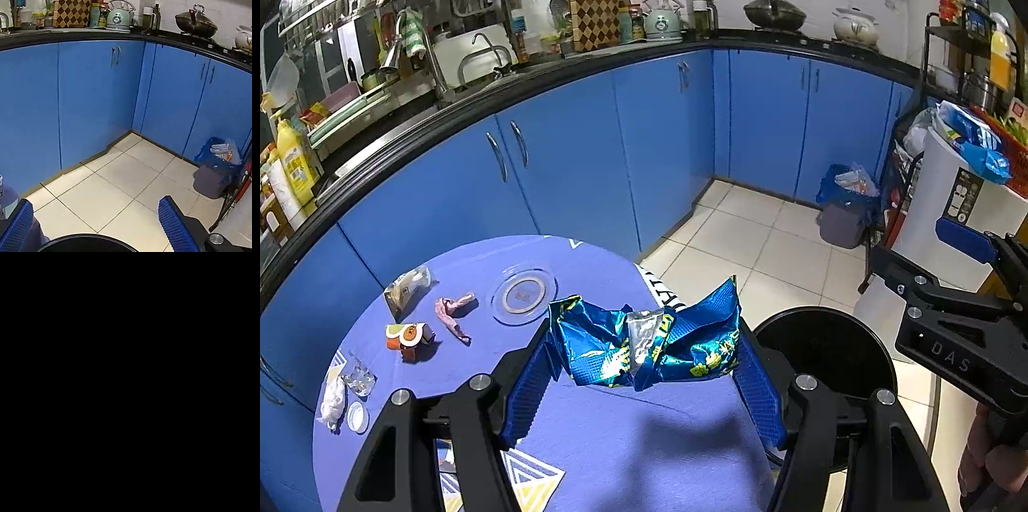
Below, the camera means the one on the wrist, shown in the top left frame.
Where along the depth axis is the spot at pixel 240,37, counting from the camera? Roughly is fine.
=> 109 cm, roughly.
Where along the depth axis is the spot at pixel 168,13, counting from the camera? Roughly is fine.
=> 159 cm, roughly.
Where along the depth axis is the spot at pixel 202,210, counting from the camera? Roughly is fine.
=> 103 cm, roughly.
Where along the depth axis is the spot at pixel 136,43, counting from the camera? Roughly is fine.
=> 120 cm, roughly.
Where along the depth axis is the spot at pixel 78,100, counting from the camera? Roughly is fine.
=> 97 cm, roughly.
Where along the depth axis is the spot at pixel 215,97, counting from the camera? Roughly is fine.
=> 113 cm, roughly.
